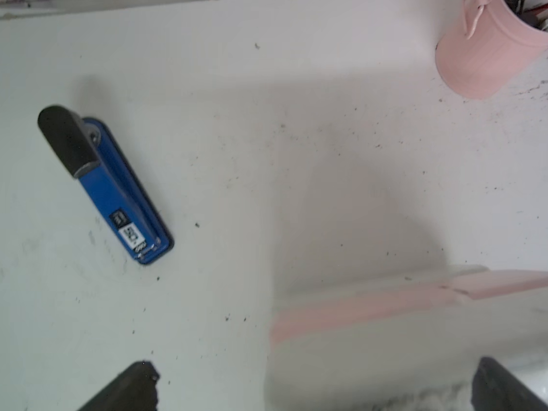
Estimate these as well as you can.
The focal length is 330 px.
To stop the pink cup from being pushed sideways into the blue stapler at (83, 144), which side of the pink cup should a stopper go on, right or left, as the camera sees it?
Left
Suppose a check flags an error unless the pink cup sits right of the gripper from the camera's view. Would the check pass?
Yes
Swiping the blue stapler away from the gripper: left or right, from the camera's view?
Left
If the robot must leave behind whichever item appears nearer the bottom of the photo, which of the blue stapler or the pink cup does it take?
The pink cup
